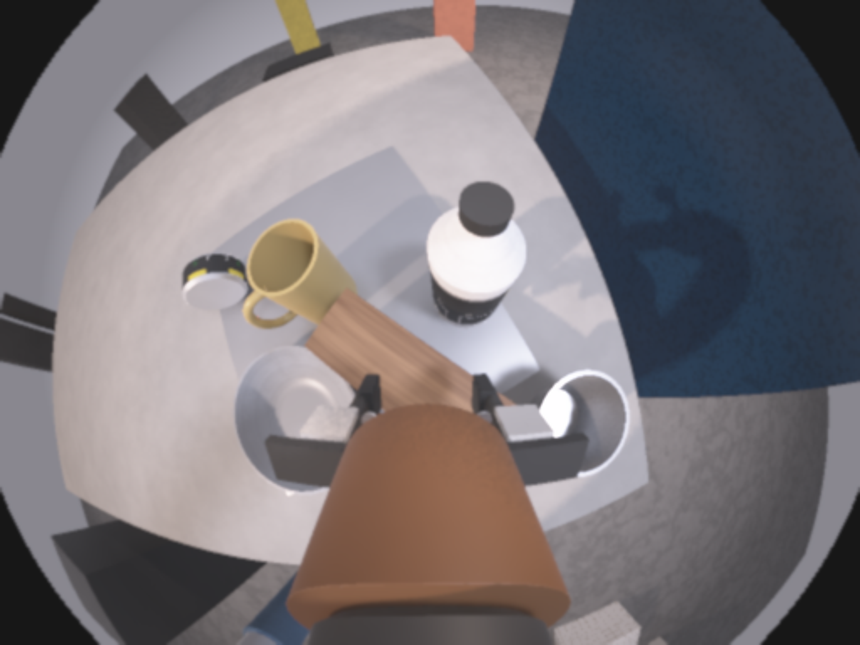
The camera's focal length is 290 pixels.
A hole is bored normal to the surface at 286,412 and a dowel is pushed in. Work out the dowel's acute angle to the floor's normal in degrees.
0 deg
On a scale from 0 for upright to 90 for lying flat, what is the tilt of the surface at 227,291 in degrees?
0 deg
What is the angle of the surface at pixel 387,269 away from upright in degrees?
90 deg
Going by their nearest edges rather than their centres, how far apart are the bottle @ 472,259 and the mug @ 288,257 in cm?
8.2 centimeters
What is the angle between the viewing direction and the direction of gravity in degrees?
13 deg
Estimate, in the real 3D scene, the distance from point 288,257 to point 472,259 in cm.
18.7 centimeters
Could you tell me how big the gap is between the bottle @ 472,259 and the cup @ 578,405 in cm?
8.0 centimeters
